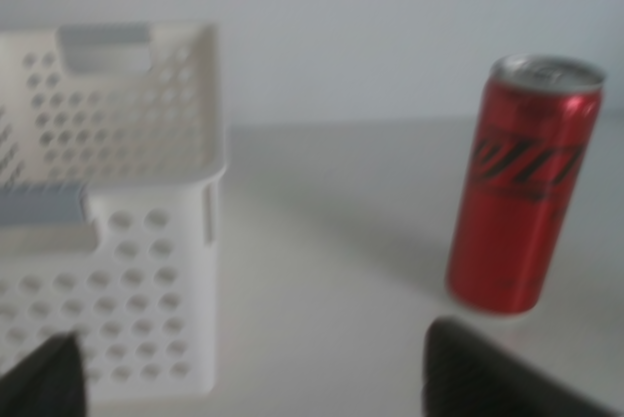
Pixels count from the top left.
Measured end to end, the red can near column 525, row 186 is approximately 0.149 meters.
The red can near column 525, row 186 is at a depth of 0.289 meters.
